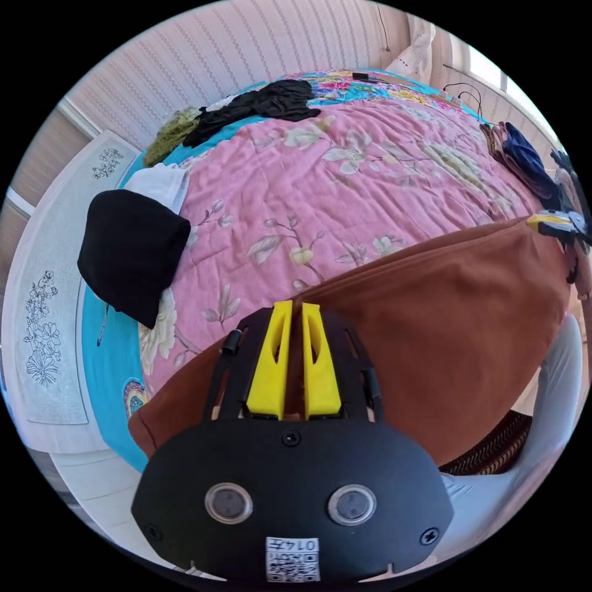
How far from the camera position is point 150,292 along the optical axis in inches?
9.11

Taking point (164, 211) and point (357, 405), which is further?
point (164, 211)

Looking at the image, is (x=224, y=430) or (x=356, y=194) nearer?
(x=224, y=430)

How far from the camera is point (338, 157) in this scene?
254 mm

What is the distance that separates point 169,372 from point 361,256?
32.5 centimetres

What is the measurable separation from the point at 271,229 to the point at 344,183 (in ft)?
0.468

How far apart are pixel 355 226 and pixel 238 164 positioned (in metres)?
0.284

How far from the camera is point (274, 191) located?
0.815 feet

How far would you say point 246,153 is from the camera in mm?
289

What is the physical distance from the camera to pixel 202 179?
0.296 metres

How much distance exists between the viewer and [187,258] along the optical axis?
0.848ft

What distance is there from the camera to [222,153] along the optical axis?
0.309 meters

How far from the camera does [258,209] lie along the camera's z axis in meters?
0.246

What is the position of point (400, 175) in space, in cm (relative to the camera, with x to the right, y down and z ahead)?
(17.9, -22.5, 22.7)

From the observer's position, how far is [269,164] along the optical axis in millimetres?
268

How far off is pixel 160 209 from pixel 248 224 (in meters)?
0.152

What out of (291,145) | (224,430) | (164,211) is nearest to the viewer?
(224,430)

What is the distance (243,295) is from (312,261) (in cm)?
9.9

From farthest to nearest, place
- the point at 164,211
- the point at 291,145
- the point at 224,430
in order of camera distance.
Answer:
the point at 291,145 > the point at 164,211 > the point at 224,430

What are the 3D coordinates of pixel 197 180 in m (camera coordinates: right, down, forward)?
(-0.237, -0.283, 0.301)

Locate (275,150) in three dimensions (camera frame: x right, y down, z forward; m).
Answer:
(-0.048, -0.314, 0.276)

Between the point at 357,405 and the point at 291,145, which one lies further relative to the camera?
the point at 291,145

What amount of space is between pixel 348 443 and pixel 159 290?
0.332 metres
